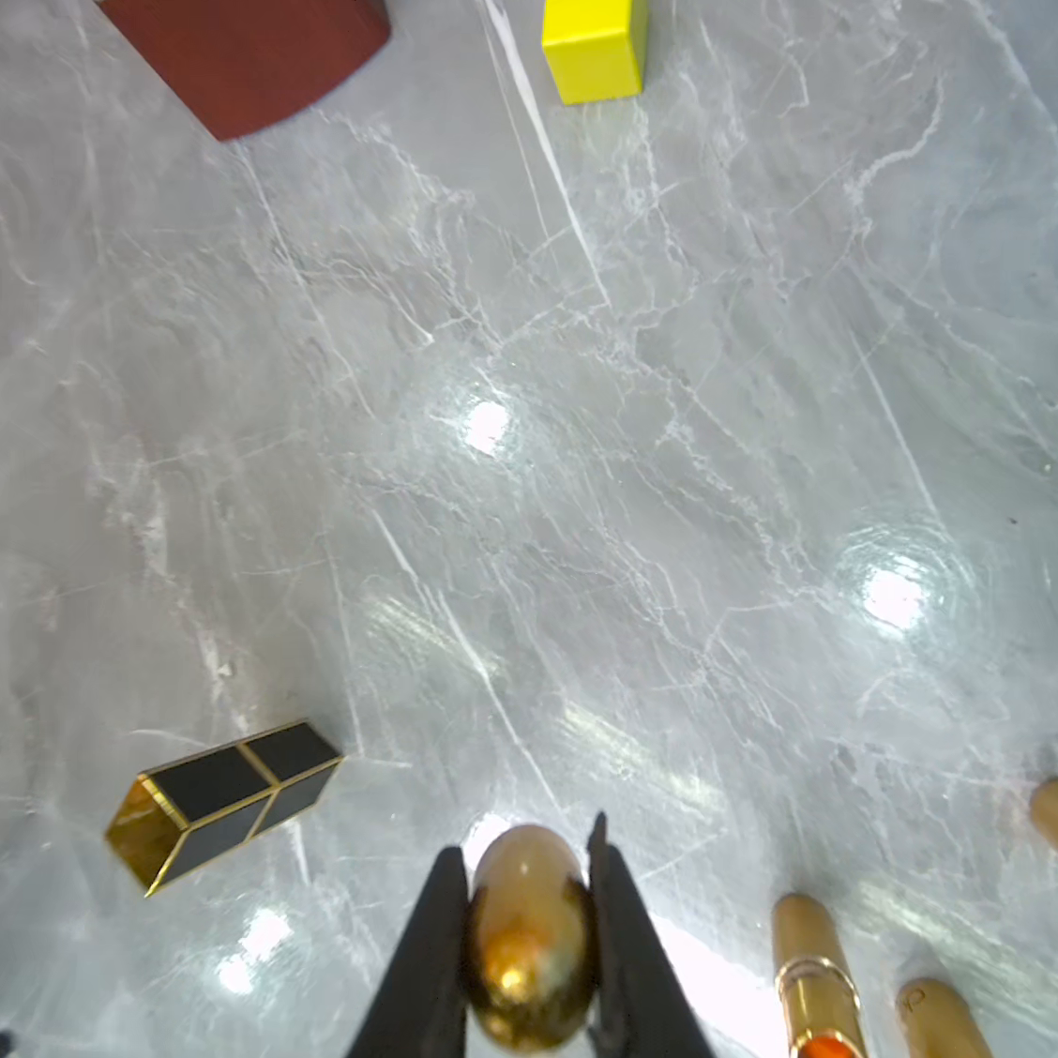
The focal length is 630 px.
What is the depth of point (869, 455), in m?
0.20
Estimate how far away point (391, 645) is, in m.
0.24
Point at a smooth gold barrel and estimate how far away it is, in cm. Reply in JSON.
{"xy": [822, 1007], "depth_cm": 14.4}
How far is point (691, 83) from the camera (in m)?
0.22
